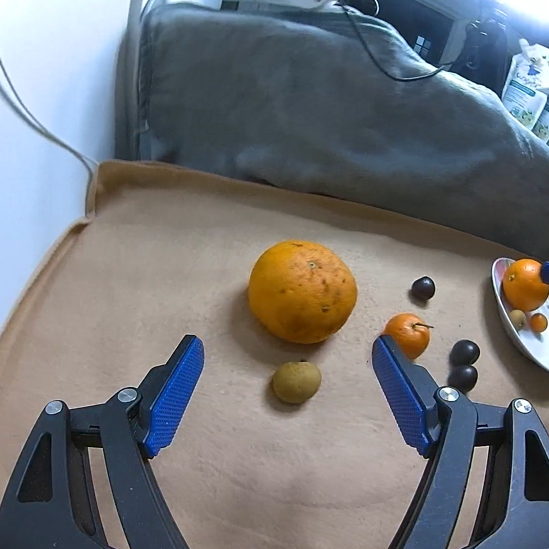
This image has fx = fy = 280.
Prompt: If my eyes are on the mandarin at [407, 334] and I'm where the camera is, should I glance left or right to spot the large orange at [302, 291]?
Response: Left.

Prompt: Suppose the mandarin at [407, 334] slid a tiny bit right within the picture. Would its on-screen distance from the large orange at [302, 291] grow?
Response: Yes.

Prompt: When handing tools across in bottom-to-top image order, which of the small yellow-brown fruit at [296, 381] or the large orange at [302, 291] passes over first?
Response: The small yellow-brown fruit.

